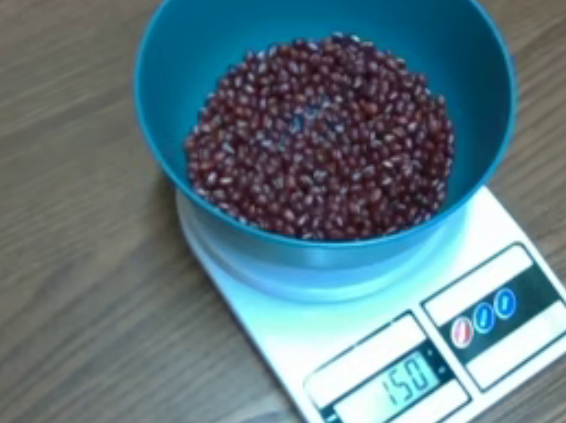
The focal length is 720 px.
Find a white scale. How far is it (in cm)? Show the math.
Location: (400, 340)
Endpoints: (261, 351), (493, 197)
Size in the image = √((493 − 261)² + (351 − 197)²) = 278 px
Real size ≈ 15.0 cm
Distance = focal length × real size ÷ size in the image = 720 × 15.0 ÷ 278 = 38.8 cm
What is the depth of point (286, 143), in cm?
35.4
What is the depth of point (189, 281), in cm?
37.9
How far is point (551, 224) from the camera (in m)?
0.413
